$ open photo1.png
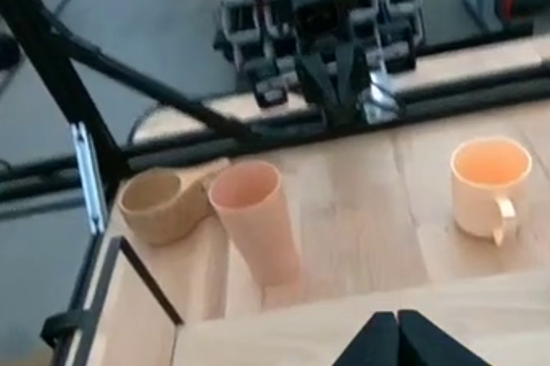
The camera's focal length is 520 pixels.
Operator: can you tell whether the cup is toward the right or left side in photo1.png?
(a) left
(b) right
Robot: (b) right
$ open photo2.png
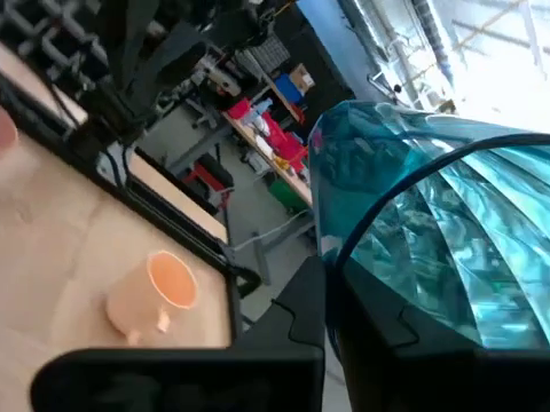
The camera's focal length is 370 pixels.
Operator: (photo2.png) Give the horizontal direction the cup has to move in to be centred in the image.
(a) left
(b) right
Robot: (b) right
